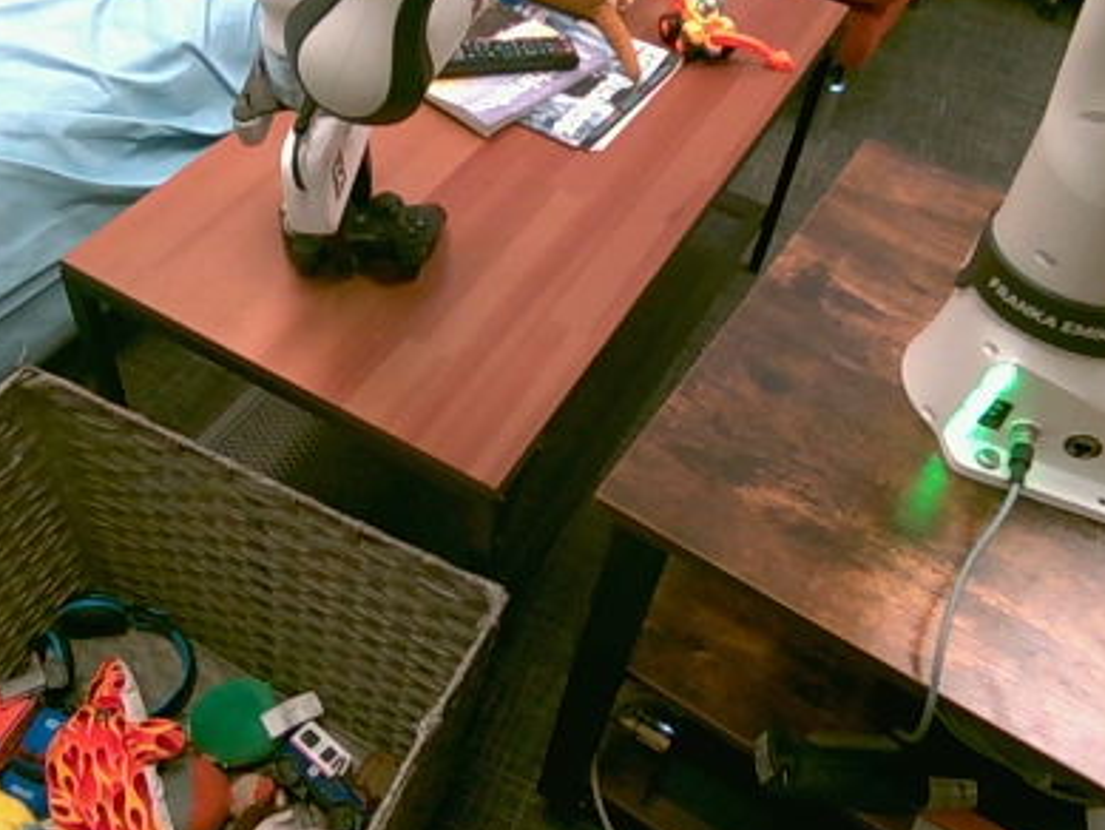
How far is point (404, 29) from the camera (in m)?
0.681
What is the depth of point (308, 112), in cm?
82.7
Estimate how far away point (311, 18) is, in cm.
70.0
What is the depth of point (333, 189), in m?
0.854
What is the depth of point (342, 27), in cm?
68.8
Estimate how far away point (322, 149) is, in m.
0.825
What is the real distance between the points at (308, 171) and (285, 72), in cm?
7.7
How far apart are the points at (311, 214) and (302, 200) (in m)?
0.014
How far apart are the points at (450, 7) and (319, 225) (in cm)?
21.2
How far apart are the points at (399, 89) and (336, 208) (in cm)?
17.9
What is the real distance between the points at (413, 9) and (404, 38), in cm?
1.9
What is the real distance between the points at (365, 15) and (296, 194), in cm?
19.6
